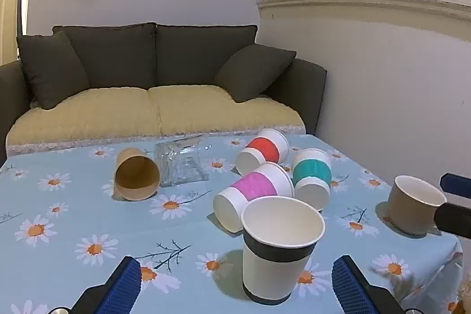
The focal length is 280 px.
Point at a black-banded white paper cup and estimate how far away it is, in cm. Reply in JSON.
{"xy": [282, 229], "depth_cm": 23.4}
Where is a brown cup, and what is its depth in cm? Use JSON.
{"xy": [136, 177], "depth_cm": 39.0}
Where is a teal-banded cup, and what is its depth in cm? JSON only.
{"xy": [310, 167], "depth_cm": 41.7}
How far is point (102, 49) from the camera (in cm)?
106.3
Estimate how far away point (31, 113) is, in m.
0.762
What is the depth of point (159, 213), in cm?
37.0
